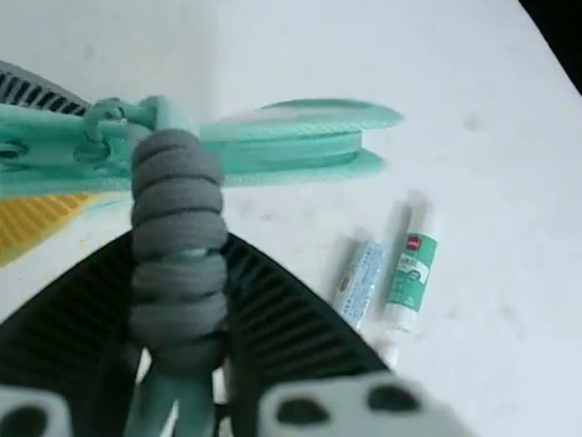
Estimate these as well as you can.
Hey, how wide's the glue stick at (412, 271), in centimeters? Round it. 2
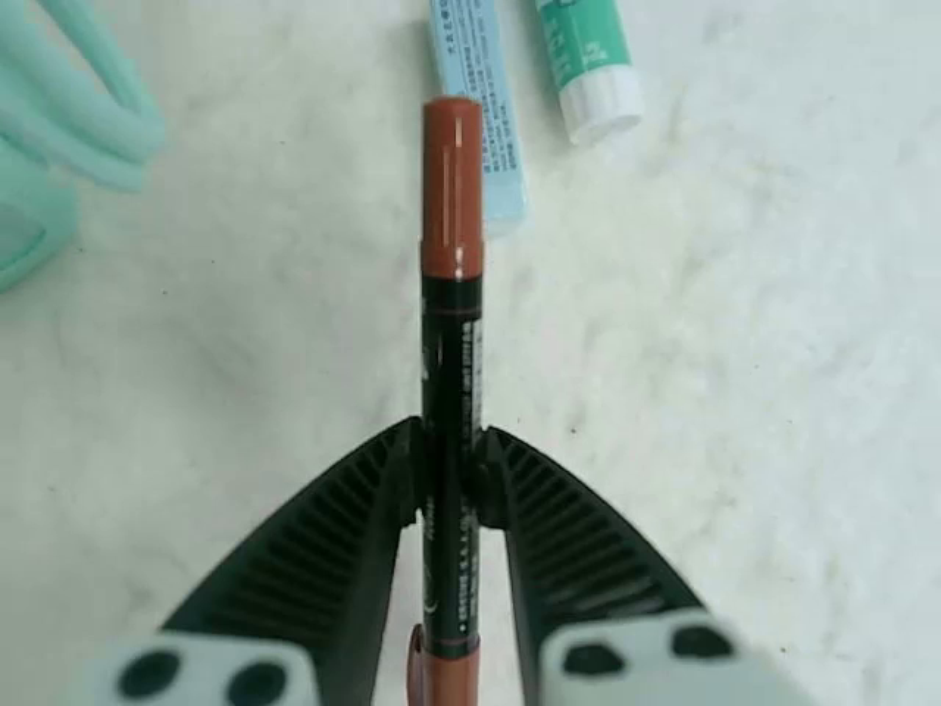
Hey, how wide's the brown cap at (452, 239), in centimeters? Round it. 1
